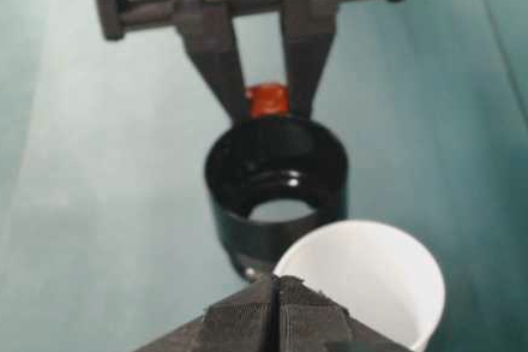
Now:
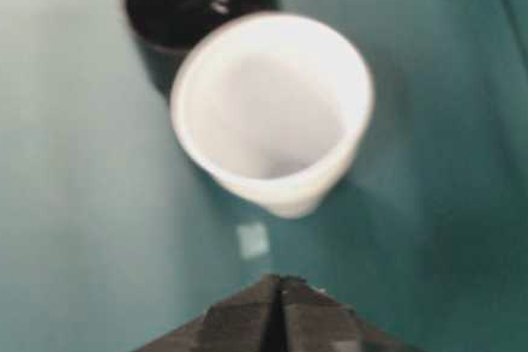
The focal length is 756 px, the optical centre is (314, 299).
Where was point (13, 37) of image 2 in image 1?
[121, 218]
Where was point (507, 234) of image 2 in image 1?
out of view
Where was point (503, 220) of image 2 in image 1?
out of view
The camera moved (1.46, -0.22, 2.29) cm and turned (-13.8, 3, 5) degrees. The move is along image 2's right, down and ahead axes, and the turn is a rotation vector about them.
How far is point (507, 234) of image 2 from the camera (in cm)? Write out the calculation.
Match in image 1: out of view, so can't triangulate
Depth: about 33.9 cm
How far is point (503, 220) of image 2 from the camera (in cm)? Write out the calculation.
Match in image 1: out of view, so can't triangulate
Depth: about 34.2 cm
